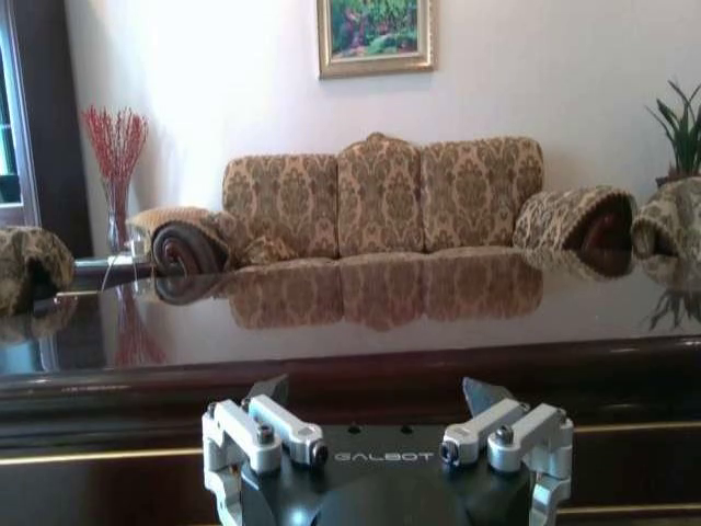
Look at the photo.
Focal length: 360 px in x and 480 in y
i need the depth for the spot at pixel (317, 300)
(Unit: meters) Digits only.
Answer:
0.756
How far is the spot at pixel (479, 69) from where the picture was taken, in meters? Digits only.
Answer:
2.489
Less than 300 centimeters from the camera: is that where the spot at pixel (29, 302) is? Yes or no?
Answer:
yes
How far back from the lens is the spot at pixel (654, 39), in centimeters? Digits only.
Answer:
242.0
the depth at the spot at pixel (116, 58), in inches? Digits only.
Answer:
102.2
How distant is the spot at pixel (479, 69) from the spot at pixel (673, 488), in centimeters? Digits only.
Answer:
239.4
